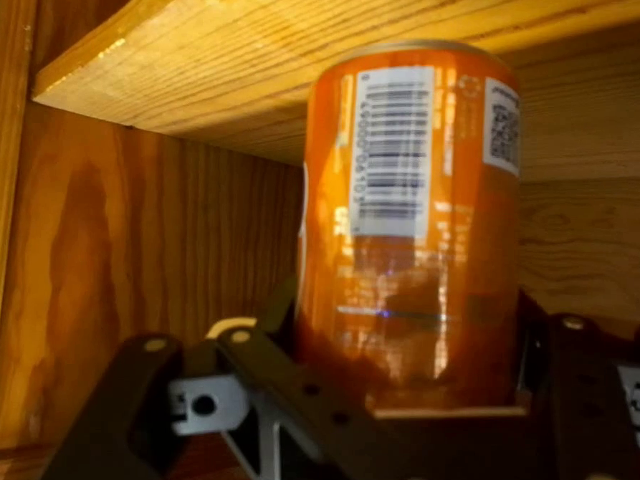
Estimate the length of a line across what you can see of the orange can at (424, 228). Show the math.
True span ≈ 5.3 cm
Endpoints: (301, 227), (517, 230)
Apparent span = √((517 − 301)² + (230 − 227)²) = 216 px
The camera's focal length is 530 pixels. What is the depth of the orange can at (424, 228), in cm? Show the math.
Distance from the camera = focal length × true span ÷ apparent span = 530 × 5.3 ÷ 216 = 13.0 cm
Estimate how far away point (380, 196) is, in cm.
12.1
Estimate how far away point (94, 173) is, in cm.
42.8
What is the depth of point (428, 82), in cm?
12.1
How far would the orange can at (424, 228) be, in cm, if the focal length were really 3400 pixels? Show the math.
Distance from the camera = focal length × true span ÷ apparent span = 3400 × 5.3 ÷ 216 = 83.4 cm
